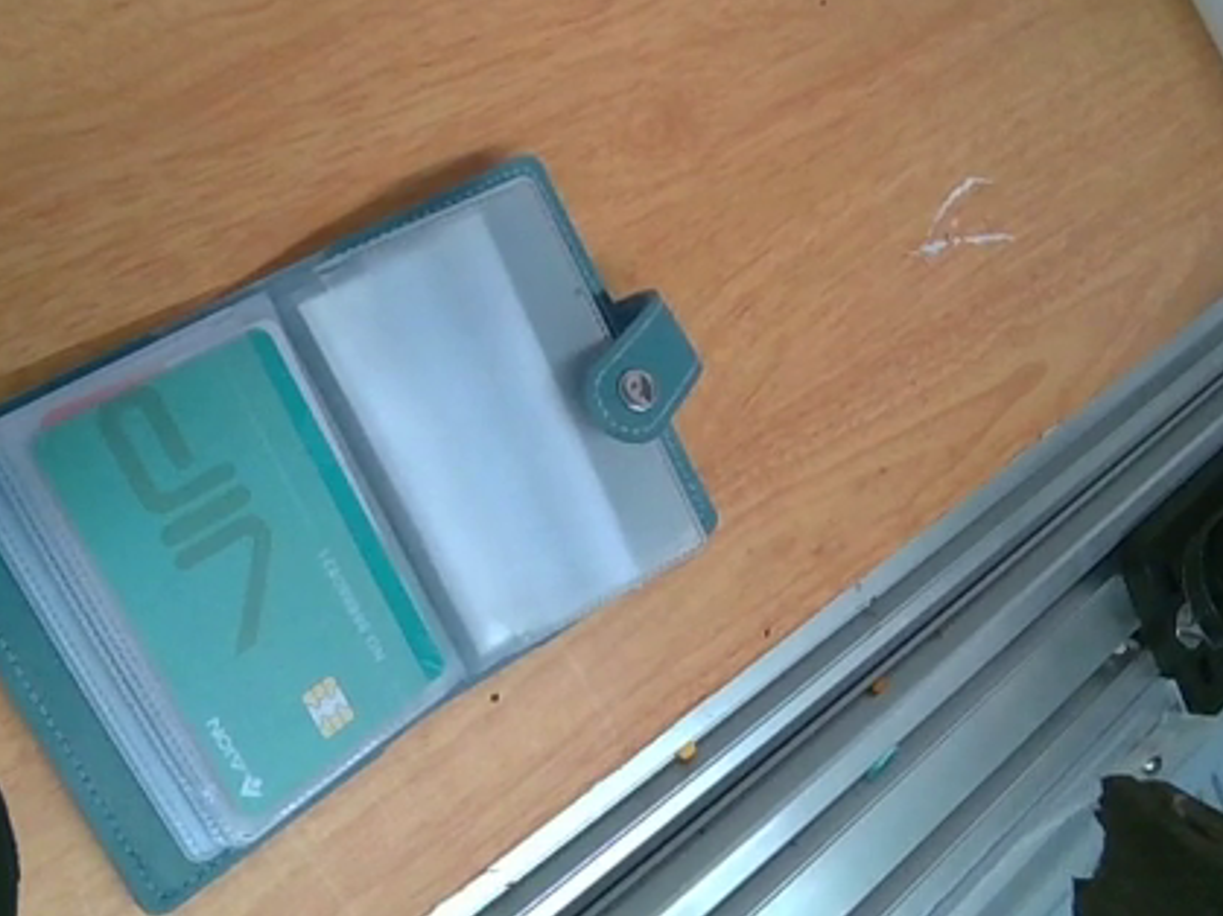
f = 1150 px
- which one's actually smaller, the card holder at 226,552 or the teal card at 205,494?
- the teal card
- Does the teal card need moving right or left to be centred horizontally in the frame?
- right
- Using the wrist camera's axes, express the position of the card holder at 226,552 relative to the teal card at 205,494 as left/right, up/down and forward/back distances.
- right: 0.4 cm; down: 1.2 cm; forward: 0.1 cm
